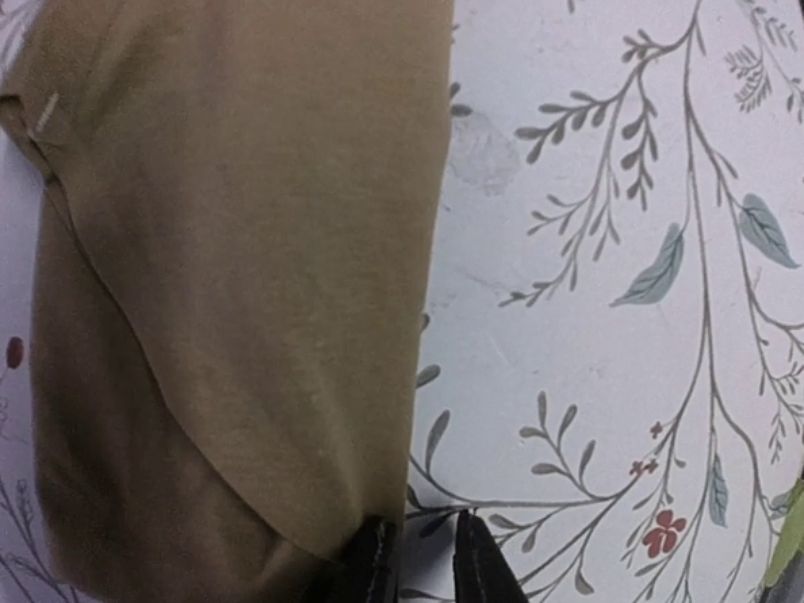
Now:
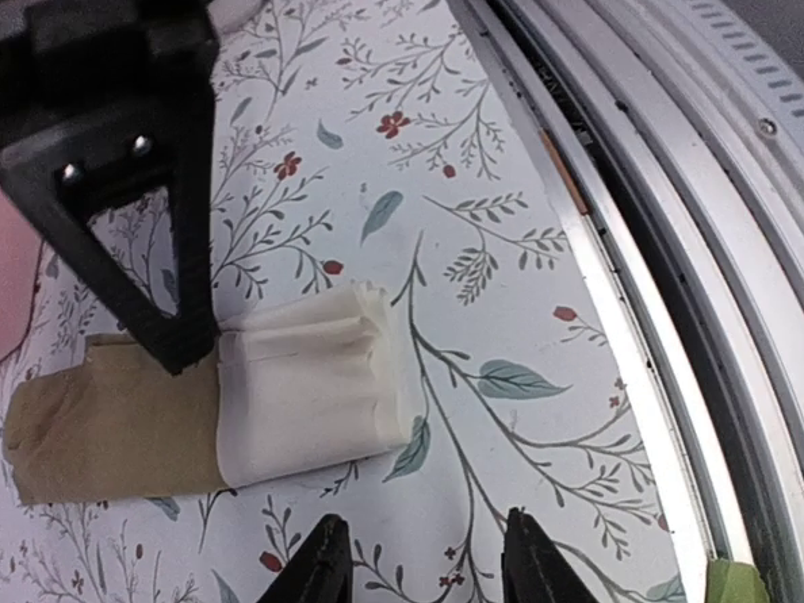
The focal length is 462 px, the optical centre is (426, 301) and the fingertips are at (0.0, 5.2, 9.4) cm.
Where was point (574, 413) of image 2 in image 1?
[795, 296]
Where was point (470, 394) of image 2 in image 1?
[730, 223]
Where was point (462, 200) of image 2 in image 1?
out of view
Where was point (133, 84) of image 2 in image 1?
out of view
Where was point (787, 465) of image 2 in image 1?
out of view
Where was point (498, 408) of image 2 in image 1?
[749, 257]
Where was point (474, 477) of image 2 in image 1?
[709, 334]
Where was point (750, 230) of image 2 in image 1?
out of view
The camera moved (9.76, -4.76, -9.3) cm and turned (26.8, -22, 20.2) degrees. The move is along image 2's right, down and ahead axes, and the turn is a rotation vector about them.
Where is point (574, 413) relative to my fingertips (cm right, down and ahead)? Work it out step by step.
In image 1: (795, 296)
Lens distortion: too large to triangulate
Depth: about 15.6 cm
Right of the camera: about 5.3 cm
Down from the camera: about 4.0 cm
Offset = (right, down, depth) - fingertips = (5.3, 4.0, 15.6) - (0.0, 5.2, 9.4) = (5.3, -1.2, 6.2) cm
Between the fingers? no
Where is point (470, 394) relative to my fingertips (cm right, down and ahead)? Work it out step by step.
In image 1: (730, 223)
Lens distortion: large, but it has little effect on this depth
Without the rotation = (730, 223) rotated by (-26.8, 22, -20.2) degrees = (1039, 272)
Disparity in x = 1039 - 470 = 569 px
Pixels from centre = 1039 - 426 = 613 px
Depth = (focal length * move right - pixels from centre * move ahead) / disparity = (462 * 9.76 - 613 * (-9.3)) / 569 = (4509.12 - (-5700.9)) / 569 = 10210.02 / 569 = 17.9 cm
Right of the camera = (x - centre x) * depth / focal length = (470 - 426) * 17.9 / 462 = 1.7 cm
Down from the camera = (y - centre y) * depth / focal length = (394 - 301) * 17.9 / 462 = 3.6 cm
Offset = (right, down, depth) - fingertips = (1.7, 3.6, 17.9) - (0.0, 5.2, 9.4) = (1.7, -1.6, 8.5) cm
Between the fingers? no
